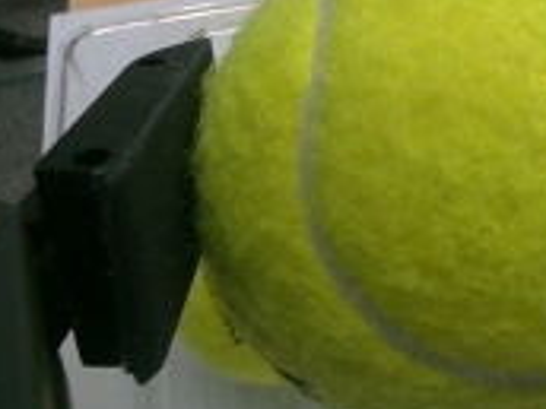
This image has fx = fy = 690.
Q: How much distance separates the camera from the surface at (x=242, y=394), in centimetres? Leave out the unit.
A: 22.3
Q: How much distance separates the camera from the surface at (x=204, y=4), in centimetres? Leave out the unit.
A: 34.8
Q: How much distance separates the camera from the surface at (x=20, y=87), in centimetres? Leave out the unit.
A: 130.6
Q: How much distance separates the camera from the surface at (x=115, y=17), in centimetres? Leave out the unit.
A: 35.1
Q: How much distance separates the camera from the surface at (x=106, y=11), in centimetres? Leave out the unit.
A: 35.5
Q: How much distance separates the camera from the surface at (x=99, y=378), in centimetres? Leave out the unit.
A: 23.1
